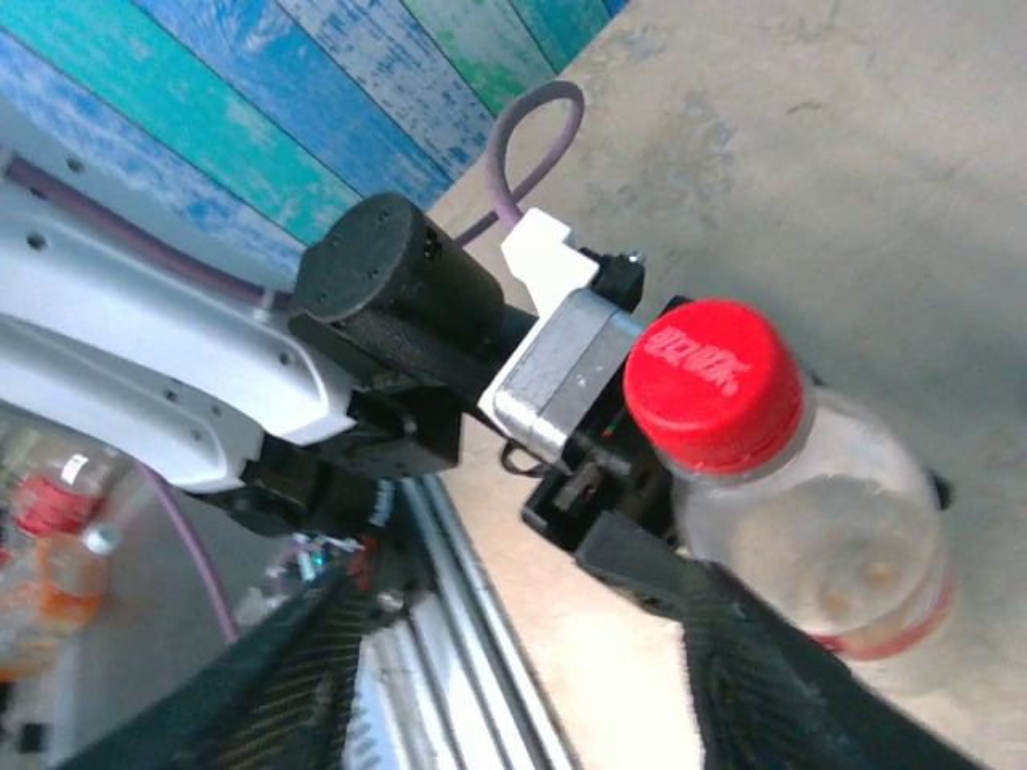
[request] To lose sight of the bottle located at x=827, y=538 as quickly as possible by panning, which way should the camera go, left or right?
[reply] left
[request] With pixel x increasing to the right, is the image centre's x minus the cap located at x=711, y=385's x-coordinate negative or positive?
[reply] negative
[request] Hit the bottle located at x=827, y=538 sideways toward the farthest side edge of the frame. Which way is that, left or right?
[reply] left
